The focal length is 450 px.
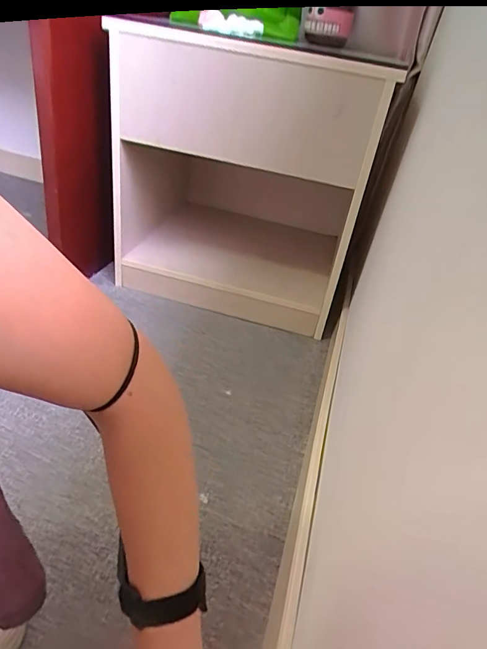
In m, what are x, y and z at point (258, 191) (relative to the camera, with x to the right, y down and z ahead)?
(0.039, -0.360, 1.211)

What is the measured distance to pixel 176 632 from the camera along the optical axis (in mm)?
377

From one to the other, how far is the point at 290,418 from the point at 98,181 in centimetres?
69.2

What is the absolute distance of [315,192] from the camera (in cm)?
90.0

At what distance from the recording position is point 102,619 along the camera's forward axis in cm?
51.6

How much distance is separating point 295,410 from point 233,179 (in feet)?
2.303

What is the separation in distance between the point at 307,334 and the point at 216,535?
0.540 metres

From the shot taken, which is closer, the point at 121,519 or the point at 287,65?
the point at 121,519

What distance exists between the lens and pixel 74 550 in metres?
0.576

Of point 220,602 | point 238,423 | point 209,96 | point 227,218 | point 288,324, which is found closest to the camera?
point 220,602

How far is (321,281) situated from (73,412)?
696 millimetres

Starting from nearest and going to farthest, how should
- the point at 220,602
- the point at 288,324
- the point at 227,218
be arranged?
the point at 220,602, the point at 288,324, the point at 227,218

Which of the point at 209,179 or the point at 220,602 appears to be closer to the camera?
the point at 220,602

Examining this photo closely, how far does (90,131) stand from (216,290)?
0.449 meters

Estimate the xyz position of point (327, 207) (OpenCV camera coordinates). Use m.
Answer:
(0.177, -0.248, 0.947)

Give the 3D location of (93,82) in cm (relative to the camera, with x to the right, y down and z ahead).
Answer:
(-31.1, -50.4, 93.4)

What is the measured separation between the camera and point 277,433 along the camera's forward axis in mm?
791

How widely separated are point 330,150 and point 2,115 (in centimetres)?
62.3

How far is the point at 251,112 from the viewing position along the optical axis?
87.7 cm

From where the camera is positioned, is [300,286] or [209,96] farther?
[300,286]

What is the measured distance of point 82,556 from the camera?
22.52 inches

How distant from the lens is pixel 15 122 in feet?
2.811

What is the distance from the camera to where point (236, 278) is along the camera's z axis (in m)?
1.257
